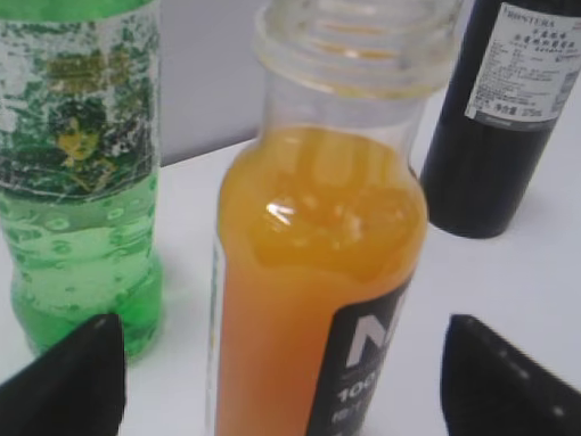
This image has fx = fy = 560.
Query: Distance of the bottle at (310, 293) from the lens?
Result: 11.8 centimetres.
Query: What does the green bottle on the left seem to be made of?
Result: It seems to be made of translucent green plastic.
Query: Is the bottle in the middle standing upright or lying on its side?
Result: It is standing upright.
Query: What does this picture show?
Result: Three bottles stand on a white surface, one green, one holding an orange drink and one dark with a white label, with two dark gripper tips at the bottom edges.
